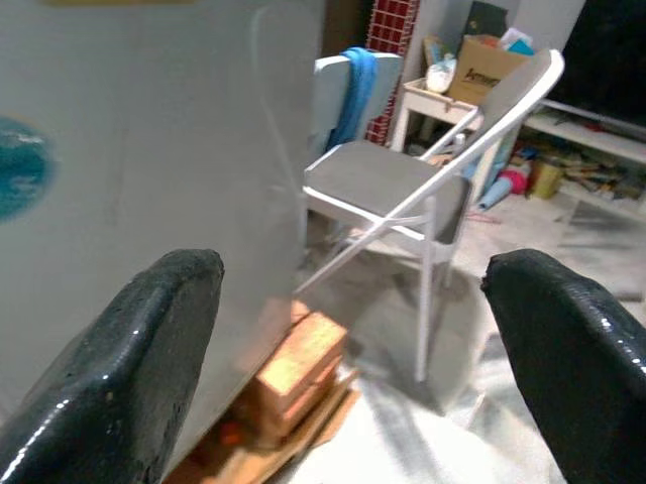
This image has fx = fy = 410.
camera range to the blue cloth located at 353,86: 1.043 m
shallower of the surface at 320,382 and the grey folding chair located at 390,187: the surface at 320,382
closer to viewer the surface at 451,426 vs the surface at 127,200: the surface at 127,200
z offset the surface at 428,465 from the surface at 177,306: 0.790 m
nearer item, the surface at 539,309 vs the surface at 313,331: the surface at 539,309
